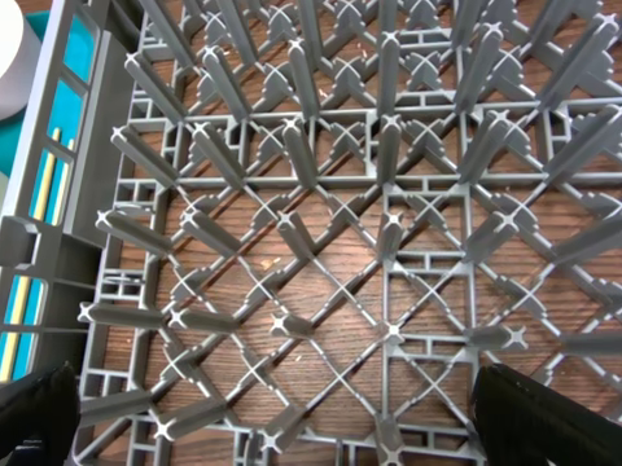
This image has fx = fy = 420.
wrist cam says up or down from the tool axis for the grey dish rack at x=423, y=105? up
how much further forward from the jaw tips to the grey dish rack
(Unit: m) about 0.239 m
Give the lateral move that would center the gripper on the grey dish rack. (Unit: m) 0.103 m to the right
